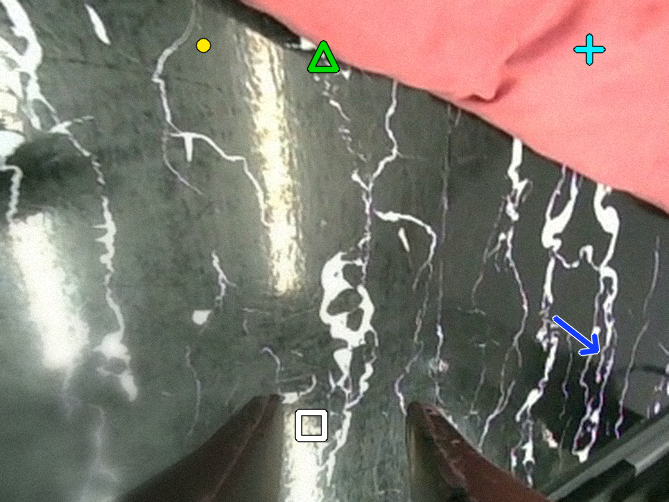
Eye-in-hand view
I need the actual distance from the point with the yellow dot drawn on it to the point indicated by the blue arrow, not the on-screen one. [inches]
11.8

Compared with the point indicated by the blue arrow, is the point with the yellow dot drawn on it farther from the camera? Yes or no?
No.

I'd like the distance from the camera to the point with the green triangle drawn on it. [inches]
9.3

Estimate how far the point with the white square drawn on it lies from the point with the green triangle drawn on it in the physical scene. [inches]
5.7

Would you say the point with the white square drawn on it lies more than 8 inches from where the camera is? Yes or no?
Yes.

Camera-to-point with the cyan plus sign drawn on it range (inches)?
11.2

